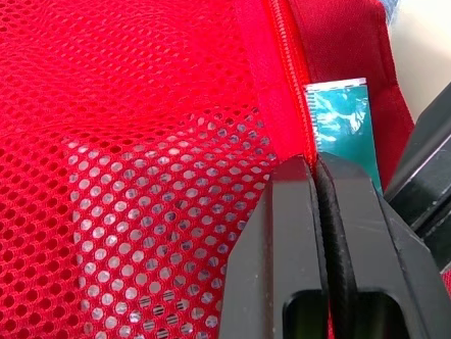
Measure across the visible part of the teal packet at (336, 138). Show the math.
Physical span ≈ 1.6 cm
Endpoints: (315, 141), (372, 134)
Apparent span = √((372 − 315)² + (141 − 134)²) = 57 px
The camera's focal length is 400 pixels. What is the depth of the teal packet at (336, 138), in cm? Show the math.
Distance from the camera = focal length × physical span / apparent span = 400 × 1.6 / 57 = 11.2 cm
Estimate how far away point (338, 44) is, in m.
0.146
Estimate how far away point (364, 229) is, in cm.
6.6
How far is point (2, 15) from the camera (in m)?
0.151
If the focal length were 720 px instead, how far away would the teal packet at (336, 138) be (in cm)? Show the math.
Distance from the camera = focal length × physical span / apparent span = 720 × 1.6 / 57 = 20.2 cm
